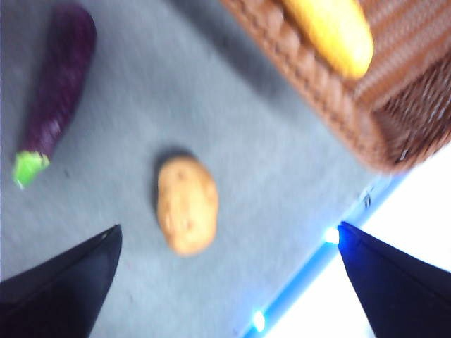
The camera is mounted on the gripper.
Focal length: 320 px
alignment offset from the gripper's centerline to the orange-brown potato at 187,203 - left: 40 millimeters, down: 59 millimeters
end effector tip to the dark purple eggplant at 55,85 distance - 240 millimeters
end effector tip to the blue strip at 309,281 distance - 288 millimeters
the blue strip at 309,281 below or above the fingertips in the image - below
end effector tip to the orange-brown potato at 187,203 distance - 162 millimeters
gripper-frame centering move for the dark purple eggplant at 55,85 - left: 155 millimeters, up: 42 millimeters
